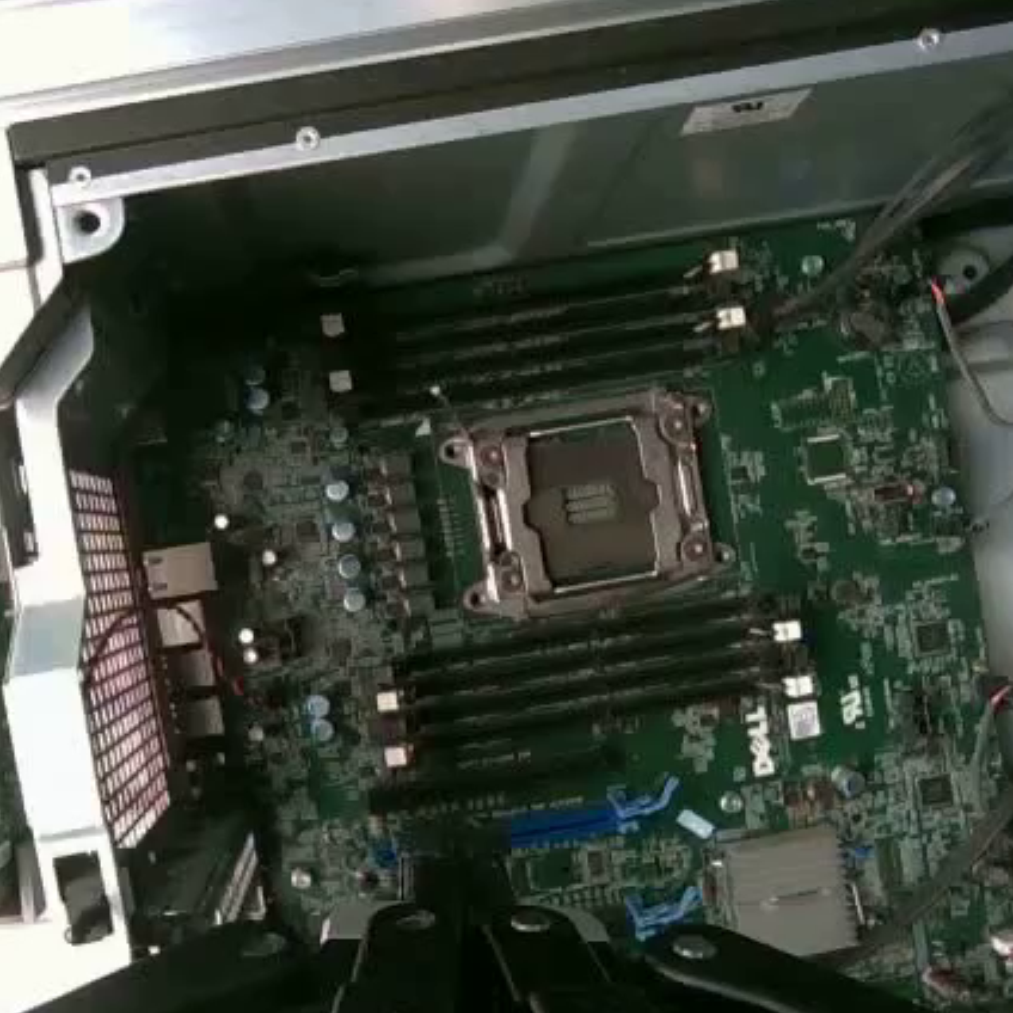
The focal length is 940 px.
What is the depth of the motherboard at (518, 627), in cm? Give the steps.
True span ~ 30.4 cm
Opposite edges: (167, 674), (970, 568)
Span in pixels = sqrt((970 - 167)**2 + (674 - 568)**2) = 810 px
Distance = focal length * true span / span in pixels = 940 * 30.4 / 810 = 35.3 cm
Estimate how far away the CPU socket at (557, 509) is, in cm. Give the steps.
True span ~ 8.5 cm
Opposite edges: (478, 522), (702, 487)
Span in pixels = sqrt((702 - 478)**2 + (522 - 487)**2) = 227 px
Distance = focal length * true span / span in pixels = 940 * 8.5 / 227 = 35.2 cm
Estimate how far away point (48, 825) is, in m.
0.203
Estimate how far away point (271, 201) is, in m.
0.256
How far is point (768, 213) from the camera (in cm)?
34.6
